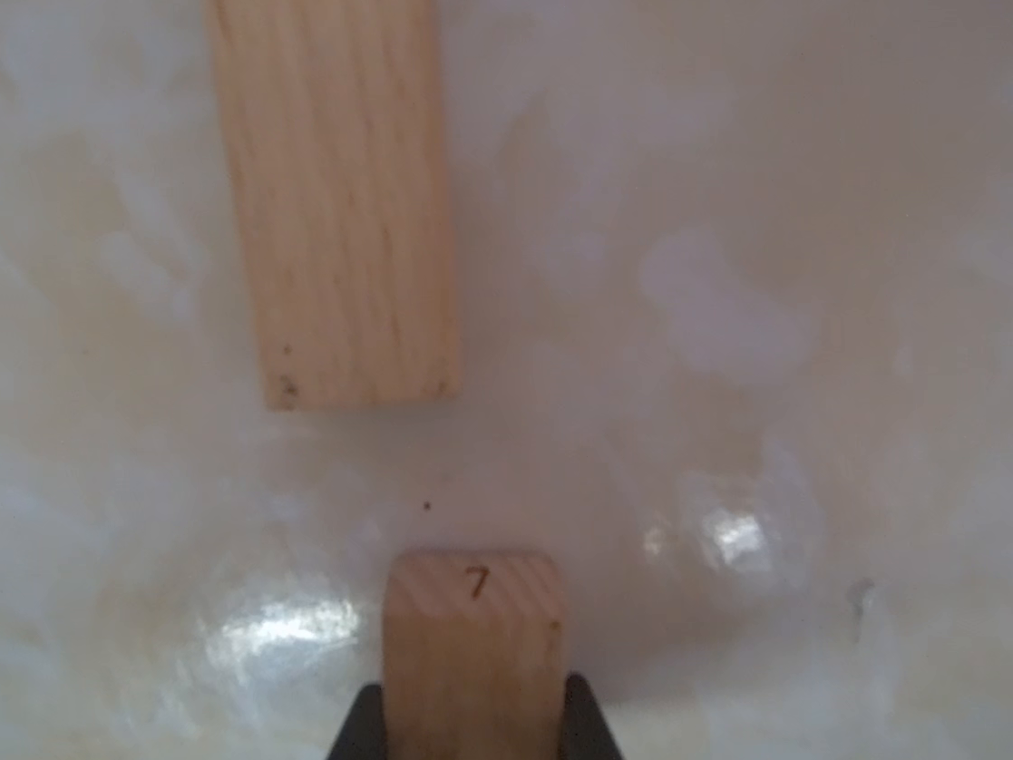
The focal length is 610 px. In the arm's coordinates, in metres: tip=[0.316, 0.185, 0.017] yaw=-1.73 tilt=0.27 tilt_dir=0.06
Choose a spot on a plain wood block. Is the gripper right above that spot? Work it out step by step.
Plain wood block: at (472, 605)
Going straight down, the gripper lands at: (459, 718)
Gap right in the image ≈ 0.002 m
Gap up in the image ≈ 0.023 m
Image right, in the arm's axes = (cos(yaw), sin(yaw)) = (cos(-1.73), sin(-1.73)) = (-0.159, -0.987)
Image up, in the arm's axes = (-sin(yaw), cos(yaw)) = (0.987, -0.159)
Move = gap right × image right + gap up × image up = 0.002 × (-0.159, -0.987) + 0.023 × (0.987, -0.159) = (0.022, -0.006) m
New position = tip + move = (0.316, 0.185) + (0.022, -0.006) = (0.338, 0.179) m
Distance to move = √(0.022² + (-0.006)²) = 0.023 m
Lined up (within 0.02 m)? 0.023 ≥ 0.02, so no
